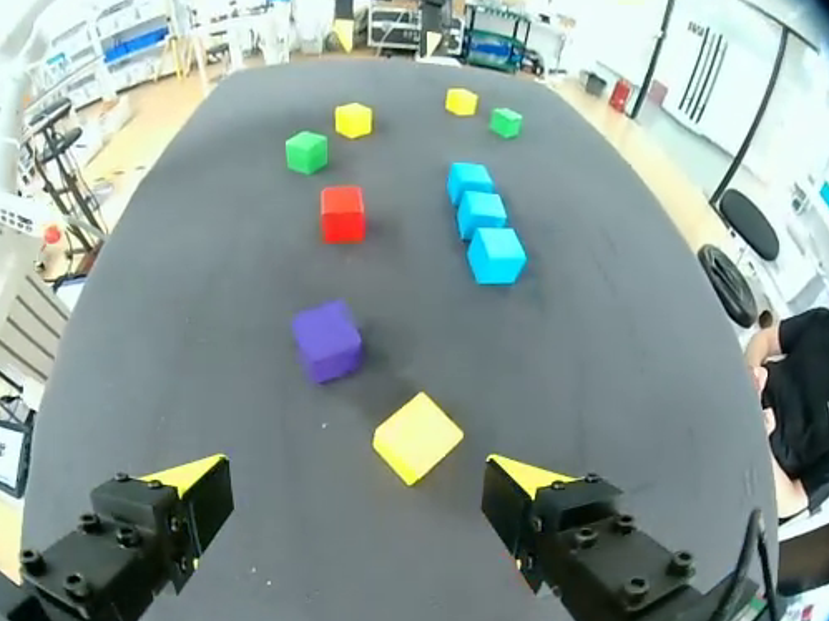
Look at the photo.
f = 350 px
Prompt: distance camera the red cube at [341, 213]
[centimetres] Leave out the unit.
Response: 23.4

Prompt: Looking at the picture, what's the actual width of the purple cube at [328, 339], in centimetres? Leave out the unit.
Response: 3.3

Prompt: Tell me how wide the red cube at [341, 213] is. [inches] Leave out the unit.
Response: 1.2

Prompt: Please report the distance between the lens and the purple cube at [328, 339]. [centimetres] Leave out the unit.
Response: 18.0

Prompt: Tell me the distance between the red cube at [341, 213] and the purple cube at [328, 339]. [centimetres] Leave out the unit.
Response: 10.4

